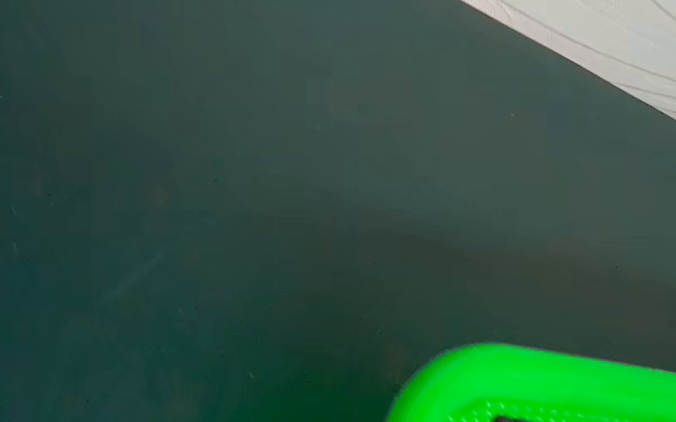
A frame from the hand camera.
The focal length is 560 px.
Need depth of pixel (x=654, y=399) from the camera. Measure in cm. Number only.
30
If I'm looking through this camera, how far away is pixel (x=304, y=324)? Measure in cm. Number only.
31
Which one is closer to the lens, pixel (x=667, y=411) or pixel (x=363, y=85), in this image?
pixel (x=667, y=411)
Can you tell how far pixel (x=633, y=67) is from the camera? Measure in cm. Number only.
56
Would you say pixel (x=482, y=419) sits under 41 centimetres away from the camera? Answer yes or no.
yes
